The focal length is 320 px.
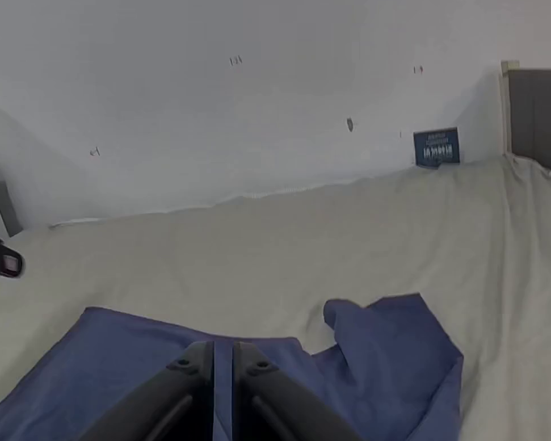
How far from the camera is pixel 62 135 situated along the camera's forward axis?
111.5 cm

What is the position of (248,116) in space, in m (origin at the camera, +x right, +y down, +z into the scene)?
(-0.085, -0.354, 1.059)

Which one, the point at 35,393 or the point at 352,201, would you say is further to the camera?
the point at 352,201

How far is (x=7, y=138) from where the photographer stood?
1129 mm

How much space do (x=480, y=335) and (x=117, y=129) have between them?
1246 mm

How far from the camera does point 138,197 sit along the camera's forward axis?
119.4cm

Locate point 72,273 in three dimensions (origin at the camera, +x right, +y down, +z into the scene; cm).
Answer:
(-50.1, 13.9, 69.0)

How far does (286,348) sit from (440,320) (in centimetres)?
20.8

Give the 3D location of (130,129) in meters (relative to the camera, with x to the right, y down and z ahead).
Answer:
(-0.538, -0.345, 1.093)

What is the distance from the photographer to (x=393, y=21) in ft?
2.982

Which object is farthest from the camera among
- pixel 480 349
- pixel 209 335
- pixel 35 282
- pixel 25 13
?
pixel 25 13

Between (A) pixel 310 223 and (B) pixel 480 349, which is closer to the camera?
(B) pixel 480 349

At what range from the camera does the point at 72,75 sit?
1.018 metres

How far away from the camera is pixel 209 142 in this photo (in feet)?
3.605

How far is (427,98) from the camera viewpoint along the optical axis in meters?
0.997

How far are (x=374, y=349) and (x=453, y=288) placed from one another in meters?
0.175

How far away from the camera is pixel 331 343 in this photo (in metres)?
0.395

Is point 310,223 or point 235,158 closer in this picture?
point 310,223

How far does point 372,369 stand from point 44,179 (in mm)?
1482

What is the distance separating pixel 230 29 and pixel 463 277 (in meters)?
0.979

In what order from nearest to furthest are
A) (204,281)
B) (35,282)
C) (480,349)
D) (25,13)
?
(480,349), (204,281), (35,282), (25,13)

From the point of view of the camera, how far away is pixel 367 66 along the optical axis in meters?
0.974

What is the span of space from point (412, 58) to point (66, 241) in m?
1.317
